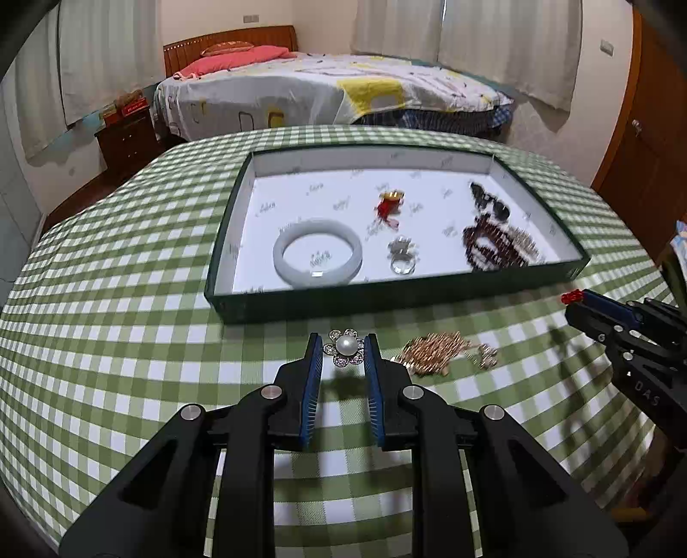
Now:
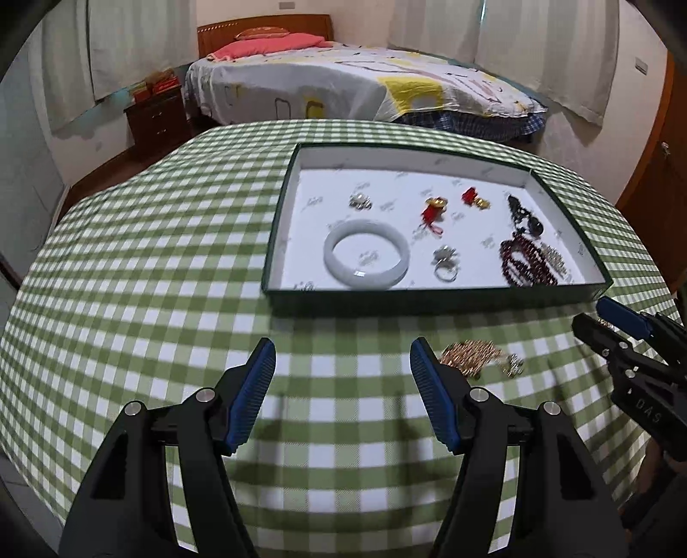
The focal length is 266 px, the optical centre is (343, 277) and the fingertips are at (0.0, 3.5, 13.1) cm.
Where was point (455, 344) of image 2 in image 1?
[416, 338]
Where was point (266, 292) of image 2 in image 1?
[210, 298]
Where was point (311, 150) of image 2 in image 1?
[264, 157]
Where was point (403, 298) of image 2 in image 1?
[354, 294]
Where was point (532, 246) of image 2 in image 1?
[498, 230]
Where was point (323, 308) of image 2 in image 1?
[272, 312]
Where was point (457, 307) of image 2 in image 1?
[417, 300]
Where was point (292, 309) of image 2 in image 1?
[240, 315]
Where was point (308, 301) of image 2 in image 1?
[255, 305]
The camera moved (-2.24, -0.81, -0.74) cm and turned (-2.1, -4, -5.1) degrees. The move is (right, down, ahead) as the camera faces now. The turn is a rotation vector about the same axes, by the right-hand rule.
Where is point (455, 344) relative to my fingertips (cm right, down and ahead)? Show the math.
In image 1: (416, 338)
Lens distortion: too large to triangulate
Estimated depth ≈ 16.9 cm
Right of the camera ≈ 7.8 cm
Down from the camera ≈ 4.7 cm
From the fingertips = (right, down, depth) - fingertips = (7.8, 4.7, 16.9) - (0.0, 3.5, 13.1) = (7.8, 1.2, 3.8) cm
Would closing now pinch that exact spot? no
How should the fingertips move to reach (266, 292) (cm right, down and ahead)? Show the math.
In image 1: (210, 298)
Lens distortion: too large to triangulate
Estimated depth ≈ 15.2 cm
Right of the camera = (x - centre x) · depth / focal length = (266 - 343) · 15.2 / 266 = -4.4 cm
Down from the camera = (y - centre y) · depth / focal length = (292 - 277) · 15.2 / 266 = 0.9 cm
From the fingertips = (right, down, depth) - fingertips = (-4.4, 0.9, 15.2) - (0.0, 3.5, 13.1) = (-4.4, -2.6, 2.1) cm
Would closing now pinch that exact spot? no
